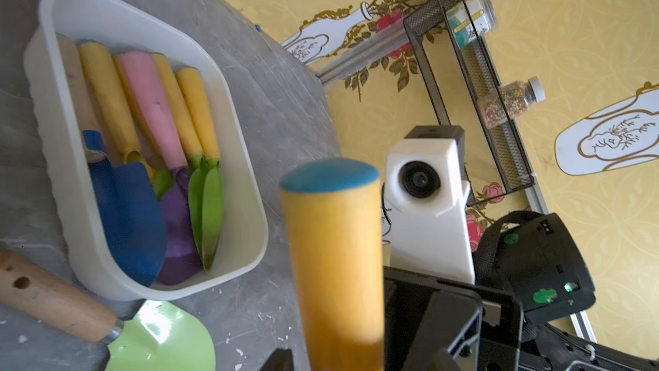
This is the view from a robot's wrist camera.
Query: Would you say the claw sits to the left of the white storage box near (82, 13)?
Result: no
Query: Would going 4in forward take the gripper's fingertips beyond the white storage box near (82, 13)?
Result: no
